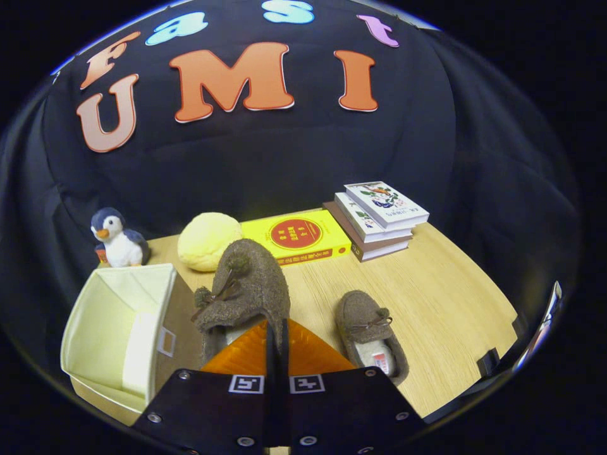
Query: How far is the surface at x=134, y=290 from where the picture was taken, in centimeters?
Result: 26 centimeters
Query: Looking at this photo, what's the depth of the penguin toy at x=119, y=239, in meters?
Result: 0.38 meters
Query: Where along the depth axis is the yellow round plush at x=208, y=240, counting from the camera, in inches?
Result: 16 inches
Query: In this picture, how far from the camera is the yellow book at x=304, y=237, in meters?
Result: 0.51 meters
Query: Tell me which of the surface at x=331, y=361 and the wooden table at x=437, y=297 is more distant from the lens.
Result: the wooden table at x=437, y=297
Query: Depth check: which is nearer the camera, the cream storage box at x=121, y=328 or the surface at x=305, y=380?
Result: the surface at x=305, y=380
